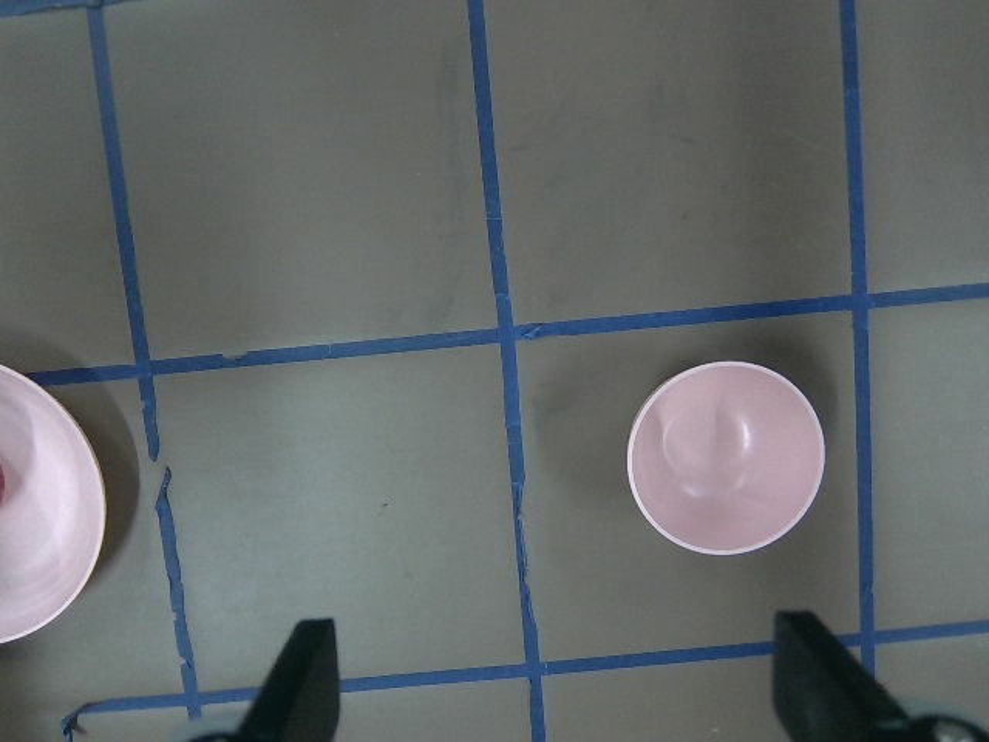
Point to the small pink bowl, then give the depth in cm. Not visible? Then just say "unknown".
[723, 458], 49 centimeters
